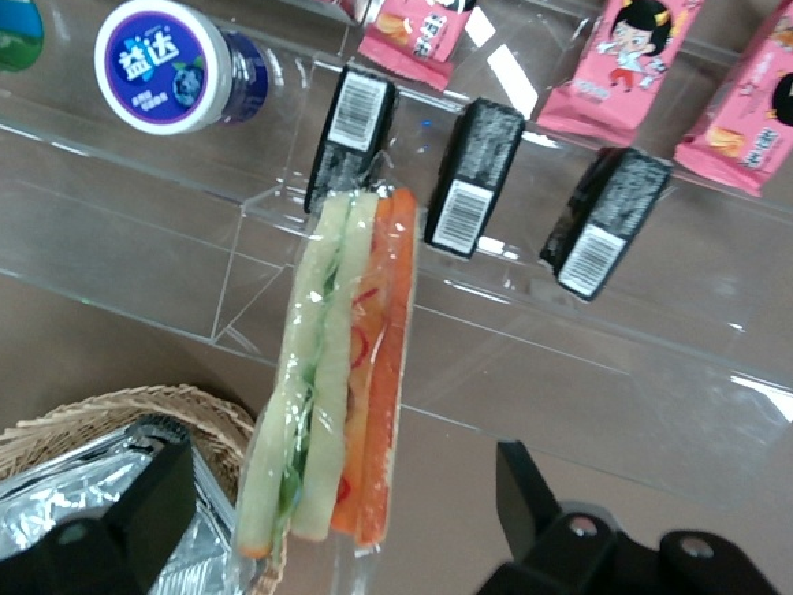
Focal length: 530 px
Operator: Determine whether the sandwich at x=338, y=376 is within 0.098 meters of the end-effector fingertips. Yes or no?
Robot: yes
